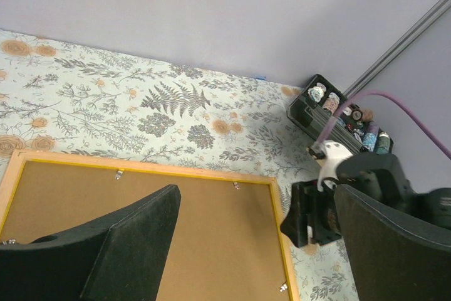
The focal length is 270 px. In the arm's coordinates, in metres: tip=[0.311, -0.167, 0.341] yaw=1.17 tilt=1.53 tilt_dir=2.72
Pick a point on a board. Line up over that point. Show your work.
Board: pixel (228, 263)
Where the gripper would land: (147, 290)
Gap right in the picture: about 0.118 m
Gap up in the picture: about 0.052 m
Picture right, in the arm's axes = (cos(yaw), sin(yaw)) = (cos(1.17), sin(1.17)) = (0.390, 0.921)
Picture up, in the arm's axes = (-sin(yaw), cos(yaw)) = (-0.921, 0.390)
Move = gap right * picture right + gap up * picture up = 0.118 * (0.390, 0.921) + 0.052 * (-0.921, 0.390) = (-0.002, 0.129) m
Goal = tip + move = (0.311, -0.167) + (-0.002, 0.129) = (0.309, -0.038) m
Distance to move = sqrt((-0.002)^2 + 0.129^2) = 0.129 m
Already lined up (within 0.02 m)? 0.129 >= 0.02, so no
